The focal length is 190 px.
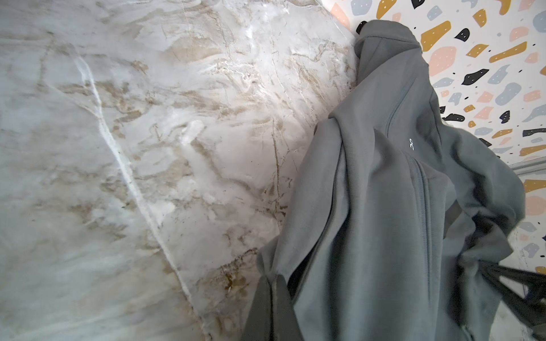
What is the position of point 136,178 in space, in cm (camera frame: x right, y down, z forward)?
(-10.6, -0.1, 15.2)

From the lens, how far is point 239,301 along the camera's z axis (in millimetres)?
163

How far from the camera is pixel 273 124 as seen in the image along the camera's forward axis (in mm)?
231

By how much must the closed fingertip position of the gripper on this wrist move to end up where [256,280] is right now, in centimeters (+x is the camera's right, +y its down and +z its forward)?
(-1.1, 3.5, 7.9)

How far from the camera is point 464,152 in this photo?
0.996ft

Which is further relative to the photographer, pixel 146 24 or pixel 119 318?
pixel 146 24

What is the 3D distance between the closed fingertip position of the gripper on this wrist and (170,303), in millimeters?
93

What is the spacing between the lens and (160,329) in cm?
13.5

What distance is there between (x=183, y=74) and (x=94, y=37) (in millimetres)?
71

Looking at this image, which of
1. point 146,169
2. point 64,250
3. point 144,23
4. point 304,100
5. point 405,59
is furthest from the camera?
point 405,59

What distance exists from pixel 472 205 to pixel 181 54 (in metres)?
0.469

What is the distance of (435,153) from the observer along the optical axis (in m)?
0.316

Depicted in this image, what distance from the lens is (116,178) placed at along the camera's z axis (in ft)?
0.479

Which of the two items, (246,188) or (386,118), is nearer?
(246,188)

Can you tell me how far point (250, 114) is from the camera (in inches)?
8.62

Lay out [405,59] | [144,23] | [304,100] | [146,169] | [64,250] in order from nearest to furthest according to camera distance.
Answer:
[64,250] < [146,169] < [144,23] < [304,100] < [405,59]

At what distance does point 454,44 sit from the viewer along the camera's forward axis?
0.403 metres

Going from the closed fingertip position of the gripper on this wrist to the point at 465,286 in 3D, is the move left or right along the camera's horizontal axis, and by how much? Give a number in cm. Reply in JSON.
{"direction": "right", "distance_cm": 25.4}

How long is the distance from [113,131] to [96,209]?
0.058m

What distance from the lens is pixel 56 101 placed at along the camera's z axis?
0.142m

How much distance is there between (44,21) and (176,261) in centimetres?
20.5

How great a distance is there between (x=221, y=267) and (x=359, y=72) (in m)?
0.364

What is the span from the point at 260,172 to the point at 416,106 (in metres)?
0.288

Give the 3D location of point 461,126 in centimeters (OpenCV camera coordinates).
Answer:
(55.3, -14.3, 54.8)

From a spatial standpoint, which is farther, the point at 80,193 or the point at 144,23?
the point at 144,23

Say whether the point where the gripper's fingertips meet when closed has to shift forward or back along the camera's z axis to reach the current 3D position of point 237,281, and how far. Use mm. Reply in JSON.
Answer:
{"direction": "forward", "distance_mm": 73}

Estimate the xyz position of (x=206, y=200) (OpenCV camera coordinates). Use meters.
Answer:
(-0.057, 0.018, 0.172)
